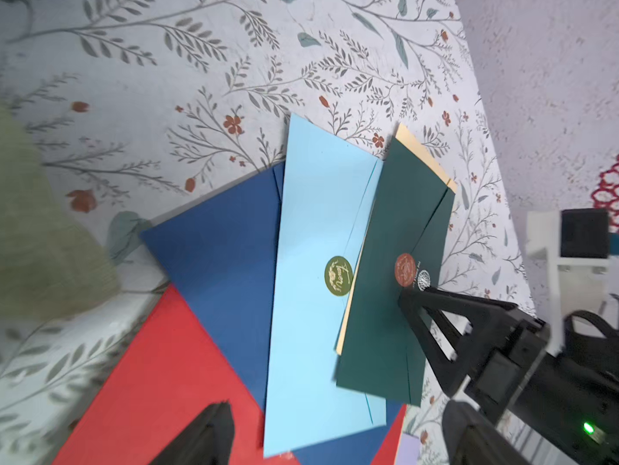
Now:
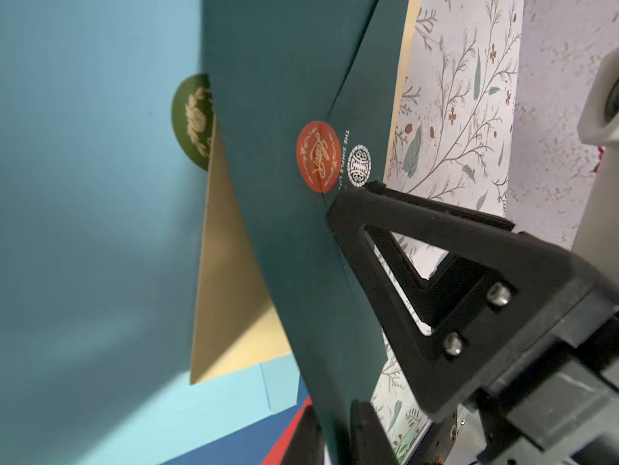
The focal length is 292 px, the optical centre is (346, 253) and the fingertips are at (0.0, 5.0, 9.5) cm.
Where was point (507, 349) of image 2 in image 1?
[472, 353]
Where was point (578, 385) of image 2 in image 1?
[501, 366]
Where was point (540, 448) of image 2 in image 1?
[496, 402]
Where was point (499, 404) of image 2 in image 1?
[474, 381]
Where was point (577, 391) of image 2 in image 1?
[502, 369]
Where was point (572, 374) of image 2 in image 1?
[495, 362]
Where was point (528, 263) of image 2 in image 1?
[475, 313]
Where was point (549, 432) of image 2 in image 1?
[497, 393]
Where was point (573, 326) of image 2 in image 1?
[498, 339]
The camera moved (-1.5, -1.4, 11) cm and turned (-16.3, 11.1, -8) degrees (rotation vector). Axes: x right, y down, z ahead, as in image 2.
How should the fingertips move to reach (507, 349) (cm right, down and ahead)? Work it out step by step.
In image 1: (472, 353)
Lens distortion: small
Corrected for the turn = (472, 353) rotated by (16.3, -11.1, 8) degrees = (396, 274)
Parallax in x = 396 - 507 = -111 px
Pixels from centre = 396 - 346 = 50 px
Depth = (focal length × move right - pixels from centre × move ahead) / parallax = (292 × (-1.5) - 50 × 11) / (-111) = (-438 - 550) / (-111) = -988 / (-111) = 8.9 cm
Right of the camera = (x - centre x) × depth / focal length = (507 - 346) × 8.9 / 292 = 4.9 cm
Down from the camera = (y - centre y) × depth / focal length = (349 - 253) × 8.9 / 292 = 2.9 cm
From the fingertips = (right, down, depth) - fingertips = (4.9, 2.9, 8.9) - (0.0, 5.0, 9.5) = (4.9, -2.1, -0.6) cm
Is that point where the fingertips would close? no
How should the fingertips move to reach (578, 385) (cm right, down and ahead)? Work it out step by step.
In image 1: (501, 366)
Lens distortion: small
Corrected for the turn = (501, 366) rotated by (16.3, -11.1, 8) degrees = (418, 287)
Parallax in x = 418 - 578 = -160 px
Pixels from centre = 418 - 346 = 72 px
Depth = (focal length × move right - pixels from centre × move ahead) / parallax = (292 × (-1.5) - 72 × 11) / (-160) = (-438 - 792) / (-160) = -1230 / (-160) = 7.7 cm
Right of the camera ≈ 6.2 cm
Down from the camera ≈ 3.3 cm
From the fingertips = (right, down, depth) - fingertips = (6.2, 3.3, 7.7) - (0.0, 5.0, 9.5) = (6.2, -1.7, -1.8) cm
Is that point where the fingertips would close? no
